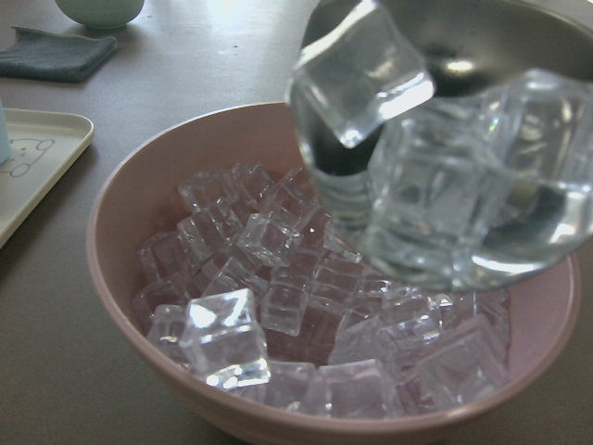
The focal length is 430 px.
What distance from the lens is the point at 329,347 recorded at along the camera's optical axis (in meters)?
0.202

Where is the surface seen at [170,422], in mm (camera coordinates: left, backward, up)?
(61, -207, -95)

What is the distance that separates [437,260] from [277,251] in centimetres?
9.4

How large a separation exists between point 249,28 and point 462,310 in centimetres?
62.0

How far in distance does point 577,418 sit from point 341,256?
0.149 metres

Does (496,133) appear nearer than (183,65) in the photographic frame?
Yes

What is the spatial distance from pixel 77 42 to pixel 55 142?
245mm

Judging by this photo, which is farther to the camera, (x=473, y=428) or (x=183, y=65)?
(x=183, y=65)

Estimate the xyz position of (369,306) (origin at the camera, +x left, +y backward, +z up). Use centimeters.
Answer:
(-3.5, -20.7, -3.9)

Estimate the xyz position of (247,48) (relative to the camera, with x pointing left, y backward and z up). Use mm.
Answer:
(70, -611, 250)

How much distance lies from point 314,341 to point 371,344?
28 mm

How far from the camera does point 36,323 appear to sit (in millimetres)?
244

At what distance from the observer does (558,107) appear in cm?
12.9

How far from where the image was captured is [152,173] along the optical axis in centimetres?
21.7

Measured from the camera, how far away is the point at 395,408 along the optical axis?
0.149 m

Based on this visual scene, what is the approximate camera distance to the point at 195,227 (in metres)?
0.223

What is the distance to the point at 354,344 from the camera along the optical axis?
0.191m

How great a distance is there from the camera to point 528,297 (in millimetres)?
190

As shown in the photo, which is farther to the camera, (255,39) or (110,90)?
(255,39)

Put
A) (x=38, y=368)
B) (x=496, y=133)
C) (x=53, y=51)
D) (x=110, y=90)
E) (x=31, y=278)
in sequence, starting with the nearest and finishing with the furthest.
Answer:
(x=496, y=133)
(x=38, y=368)
(x=31, y=278)
(x=110, y=90)
(x=53, y=51)

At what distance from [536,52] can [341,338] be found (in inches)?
5.68

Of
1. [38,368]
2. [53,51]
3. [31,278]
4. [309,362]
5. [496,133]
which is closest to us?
[496,133]

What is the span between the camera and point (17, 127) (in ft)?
1.315
